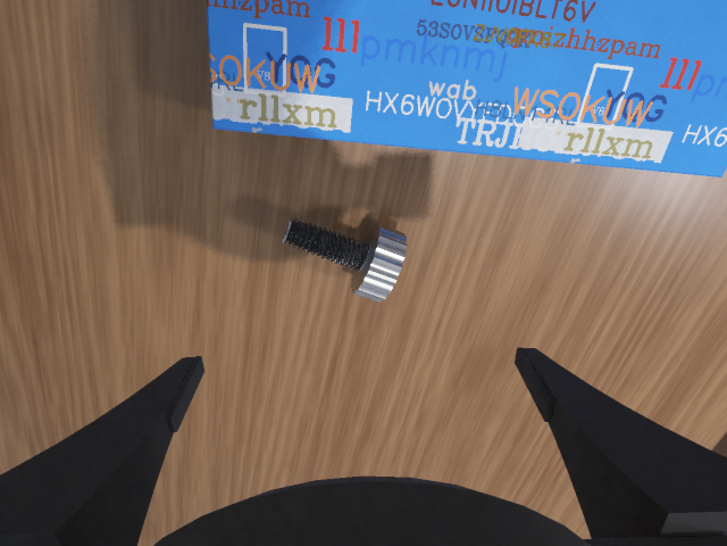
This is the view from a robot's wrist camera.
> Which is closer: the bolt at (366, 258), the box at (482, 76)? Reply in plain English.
Of the two, the bolt at (366, 258) and the box at (482, 76), the one nearest the camera is the box.
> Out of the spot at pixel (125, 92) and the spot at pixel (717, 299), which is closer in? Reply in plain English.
Depth-wise, of the spot at pixel (125, 92) and the spot at pixel (717, 299), the nearer is the spot at pixel (125, 92).
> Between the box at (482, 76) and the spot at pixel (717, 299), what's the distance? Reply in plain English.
Straight-line distance, the box at (482, 76) to the spot at pixel (717, 299): 215 millimetres.
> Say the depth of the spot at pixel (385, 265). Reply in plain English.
From the lens, the spot at pixel (385, 265) is about 216 millimetres away.
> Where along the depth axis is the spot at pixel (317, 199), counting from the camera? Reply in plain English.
Measured from the camera, the spot at pixel (317, 199) is 237 millimetres away.
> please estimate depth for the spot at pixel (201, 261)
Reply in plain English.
The spot at pixel (201, 261) sits 252 millimetres from the camera.
